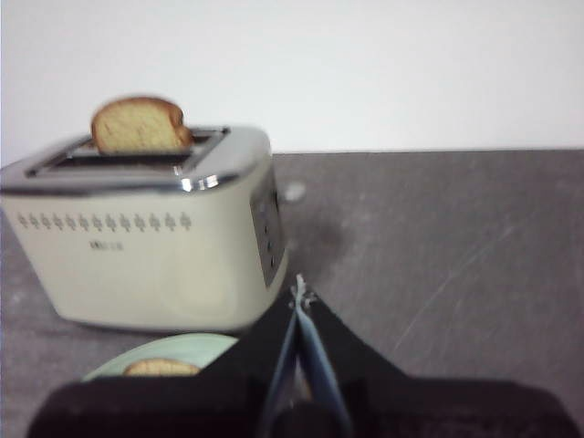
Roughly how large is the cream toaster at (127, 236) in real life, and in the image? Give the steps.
Actual size ≈ 24.5 cm
Opposite edges: (22, 245), (280, 223)
Apparent size = √((280 − 22)² + (245 − 223)²) = 259 px
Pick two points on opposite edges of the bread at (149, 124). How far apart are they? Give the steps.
Actual size ≈ 9.2 cm
Opposite edges: (91, 126), (181, 124)
Apparent size = √((181 − 91)² + (126 − 124)²) = 90 px
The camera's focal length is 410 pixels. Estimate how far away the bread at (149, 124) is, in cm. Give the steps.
Distance from the camera = focal length × actual size / apparent size = 410 × 9.2 / 90 = 41.9 cm
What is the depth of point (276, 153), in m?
0.85
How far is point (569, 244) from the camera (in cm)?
49.1
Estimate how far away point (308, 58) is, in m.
0.73
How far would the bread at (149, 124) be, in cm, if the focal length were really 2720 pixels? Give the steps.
Distance from the camera = focal length × actual size / apparent size = 2720 × 9.2 / 90 = 278.0 cm
